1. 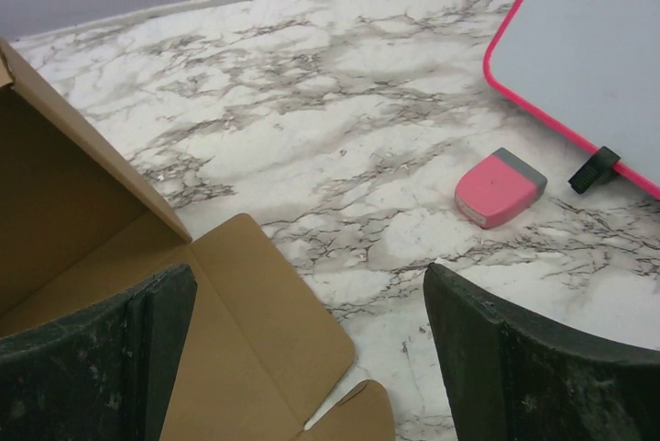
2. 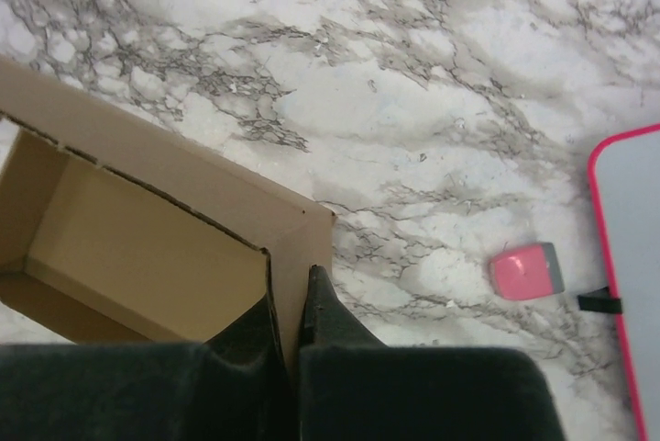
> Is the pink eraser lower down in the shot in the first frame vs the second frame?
no
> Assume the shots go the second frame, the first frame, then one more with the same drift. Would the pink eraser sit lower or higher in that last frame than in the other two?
higher
